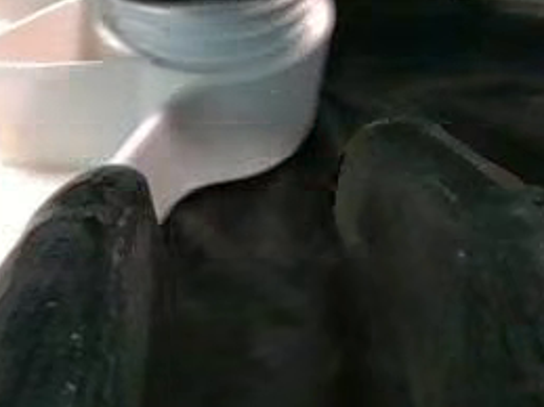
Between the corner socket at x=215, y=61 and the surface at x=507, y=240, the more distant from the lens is the corner socket at x=215, y=61.
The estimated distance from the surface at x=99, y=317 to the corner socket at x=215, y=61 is 0.097m.
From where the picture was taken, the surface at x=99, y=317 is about 0.068m away.
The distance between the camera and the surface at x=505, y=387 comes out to 0.069m.
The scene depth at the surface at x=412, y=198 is 0.086m.
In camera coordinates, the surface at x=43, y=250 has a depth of 0.073m.
